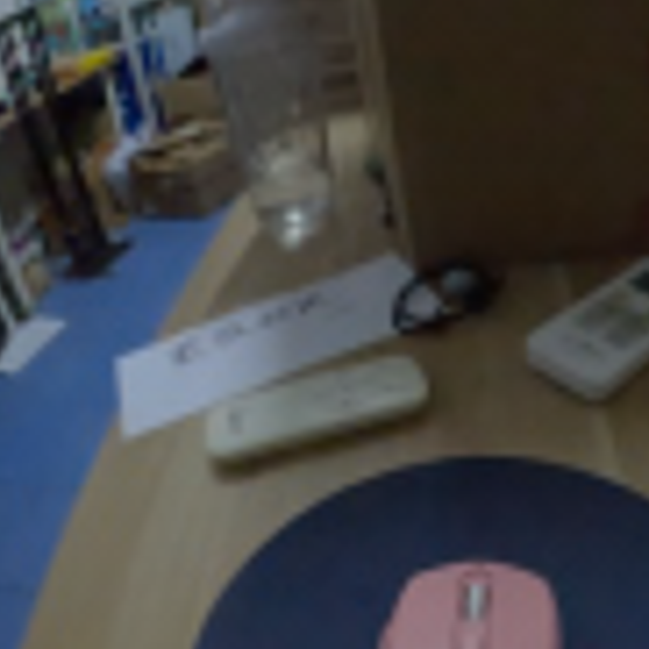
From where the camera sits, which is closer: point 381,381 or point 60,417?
point 381,381

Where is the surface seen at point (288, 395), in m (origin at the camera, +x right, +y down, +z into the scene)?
(-0.020, 0.038, 0.339)

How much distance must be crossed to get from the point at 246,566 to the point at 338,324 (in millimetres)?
188

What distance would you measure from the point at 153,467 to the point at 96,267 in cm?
225.9

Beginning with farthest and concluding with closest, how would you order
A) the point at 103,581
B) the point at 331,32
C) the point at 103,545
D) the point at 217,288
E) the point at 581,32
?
the point at 331,32, the point at 217,288, the point at 581,32, the point at 103,545, the point at 103,581

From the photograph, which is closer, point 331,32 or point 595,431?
point 595,431

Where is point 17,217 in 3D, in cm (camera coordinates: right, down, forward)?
(-148.2, -56.0, 271.8)

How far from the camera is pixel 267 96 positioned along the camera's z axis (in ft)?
1.483

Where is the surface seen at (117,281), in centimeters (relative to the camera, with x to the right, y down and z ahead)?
(-78.2, -18.0, 227.2)

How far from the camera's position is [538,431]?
0.297 metres

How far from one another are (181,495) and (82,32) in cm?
327.5

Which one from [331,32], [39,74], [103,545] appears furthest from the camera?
[39,74]

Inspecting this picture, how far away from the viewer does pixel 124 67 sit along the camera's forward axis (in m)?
2.890

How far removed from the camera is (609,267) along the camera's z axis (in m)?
0.407

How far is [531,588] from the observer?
199 millimetres

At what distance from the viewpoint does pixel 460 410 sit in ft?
1.055

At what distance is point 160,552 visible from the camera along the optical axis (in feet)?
0.932

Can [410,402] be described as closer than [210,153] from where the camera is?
Yes

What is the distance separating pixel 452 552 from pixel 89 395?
1.620 meters

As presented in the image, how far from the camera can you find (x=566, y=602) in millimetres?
212

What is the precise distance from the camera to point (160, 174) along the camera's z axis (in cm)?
251.5

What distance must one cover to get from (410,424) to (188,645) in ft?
0.516

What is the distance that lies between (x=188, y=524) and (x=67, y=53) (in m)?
3.382
